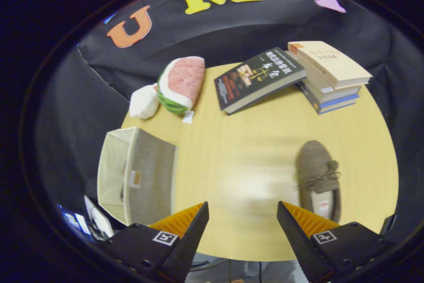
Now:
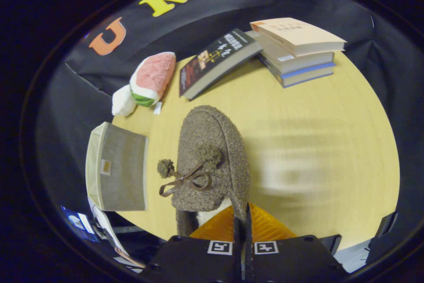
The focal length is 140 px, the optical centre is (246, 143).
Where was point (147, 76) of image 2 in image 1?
[180, 80]
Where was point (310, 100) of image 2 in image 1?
[338, 126]
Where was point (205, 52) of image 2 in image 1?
[246, 67]
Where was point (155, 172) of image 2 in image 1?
[188, 184]
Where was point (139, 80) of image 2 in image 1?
[172, 83]
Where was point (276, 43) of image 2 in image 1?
[317, 71]
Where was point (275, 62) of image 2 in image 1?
[316, 91]
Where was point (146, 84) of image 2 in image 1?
[180, 90]
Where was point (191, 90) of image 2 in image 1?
[234, 105]
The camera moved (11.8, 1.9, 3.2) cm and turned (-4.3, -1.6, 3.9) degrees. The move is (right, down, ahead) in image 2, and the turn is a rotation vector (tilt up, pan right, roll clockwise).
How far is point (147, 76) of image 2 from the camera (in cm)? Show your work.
In image 1: (180, 80)
Lens distortion: too large to triangulate
Estimated depth ≈ 32.6 cm
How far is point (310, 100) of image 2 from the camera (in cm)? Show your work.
In image 1: (338, 126)
Lens distortion: too large to triangulate
Estimated depth ≈ 29.2 cm
